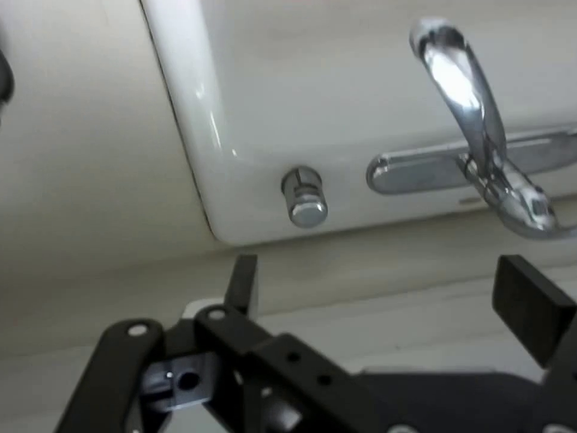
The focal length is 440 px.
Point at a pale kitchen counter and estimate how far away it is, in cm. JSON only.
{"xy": [88, 156], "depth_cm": 43.6}
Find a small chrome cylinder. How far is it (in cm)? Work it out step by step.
Pixel: (305, 198)
Edge pixels: (296, 166), (311, 227)
Size in pixels = sqrt((311 - 296)**2 + (227 - 166)**2) = 63 px
Actual size ~ 6.9 cm
Depth = focal length * actual size / size in pixels = 440 * 6.9 / 63 = 48.2 cm
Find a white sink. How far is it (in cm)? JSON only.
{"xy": [328, 66], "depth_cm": 40.9}
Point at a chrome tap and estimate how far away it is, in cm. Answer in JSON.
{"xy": [485, 145], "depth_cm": 35.0}
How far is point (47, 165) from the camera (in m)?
0.437
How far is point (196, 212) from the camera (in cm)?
49.6
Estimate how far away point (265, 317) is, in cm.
49.5
